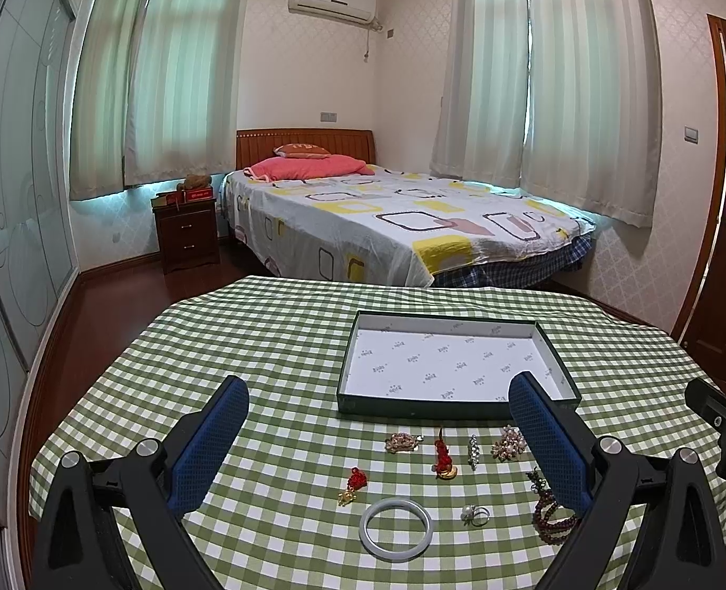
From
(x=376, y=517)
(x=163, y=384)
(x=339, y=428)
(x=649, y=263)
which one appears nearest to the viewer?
(x=376, y=517)

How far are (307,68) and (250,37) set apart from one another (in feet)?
2.071

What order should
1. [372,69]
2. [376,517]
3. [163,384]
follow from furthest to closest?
[372,69] > [163,384] > [376,517]

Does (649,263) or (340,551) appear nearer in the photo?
(340,551)

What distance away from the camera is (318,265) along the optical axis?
3.885 ft

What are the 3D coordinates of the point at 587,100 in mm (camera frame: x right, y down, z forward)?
(1262, -1101, 1248)

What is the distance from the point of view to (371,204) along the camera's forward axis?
49.83 inches

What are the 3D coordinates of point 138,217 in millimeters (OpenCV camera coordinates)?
(-1748, -582, 2005)

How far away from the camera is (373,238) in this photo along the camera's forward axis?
91.1cm

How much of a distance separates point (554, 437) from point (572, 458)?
0.037 ft

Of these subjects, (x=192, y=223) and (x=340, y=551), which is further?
(x=192, y=223)

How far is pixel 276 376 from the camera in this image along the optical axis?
452 mm

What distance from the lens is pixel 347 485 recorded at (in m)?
0.296

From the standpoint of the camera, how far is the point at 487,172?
1993mm

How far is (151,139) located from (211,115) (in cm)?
50.5

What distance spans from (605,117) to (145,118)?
9.820ft

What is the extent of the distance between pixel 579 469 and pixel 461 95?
8.316 ft

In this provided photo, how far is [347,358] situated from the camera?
1.484 feet

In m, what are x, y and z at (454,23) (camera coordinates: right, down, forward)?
(0.661, -2.042, 1.711)

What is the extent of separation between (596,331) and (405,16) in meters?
3.140

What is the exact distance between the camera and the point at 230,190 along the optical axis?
2.092 metres

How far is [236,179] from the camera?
6.830ft

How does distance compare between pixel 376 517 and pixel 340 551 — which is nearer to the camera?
pixel 340 551
